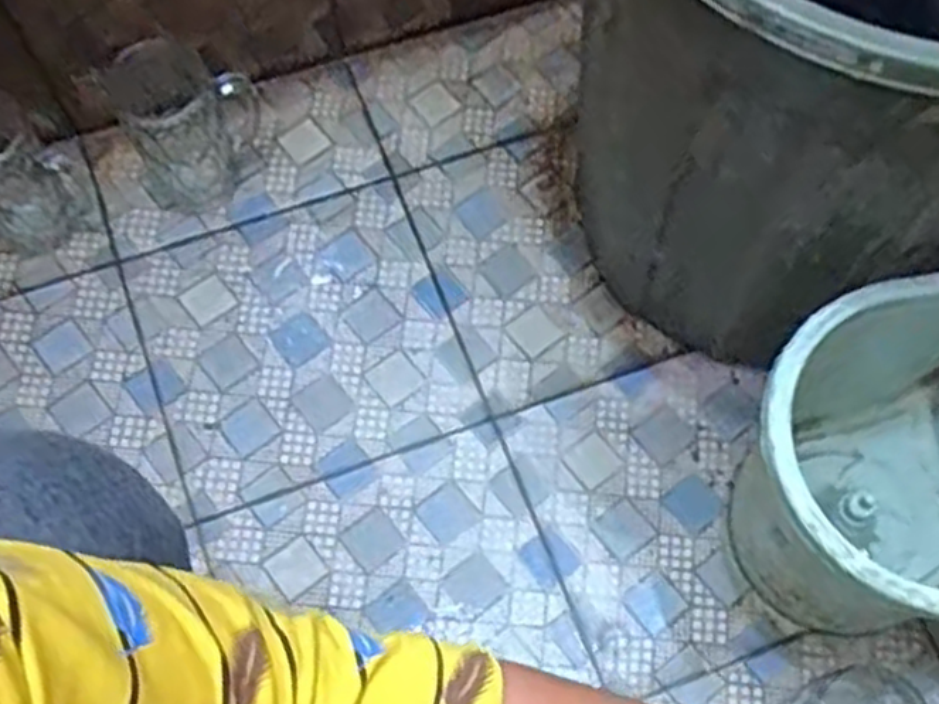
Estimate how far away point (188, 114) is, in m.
0.776
